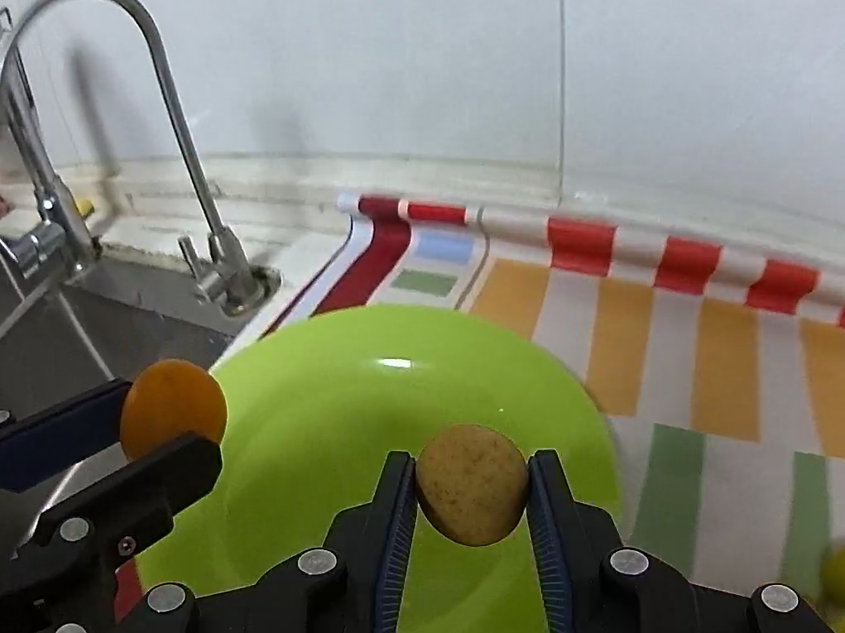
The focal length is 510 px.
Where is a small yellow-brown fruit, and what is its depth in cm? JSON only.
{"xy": [470, 470], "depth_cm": 10.9}
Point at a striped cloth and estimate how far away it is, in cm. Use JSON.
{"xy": [783, 407], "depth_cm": 23.9}
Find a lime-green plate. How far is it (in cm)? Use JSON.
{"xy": [337, 392], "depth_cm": 26.0}
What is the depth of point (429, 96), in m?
0.31
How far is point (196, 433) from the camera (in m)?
0.12
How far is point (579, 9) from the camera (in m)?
0.24
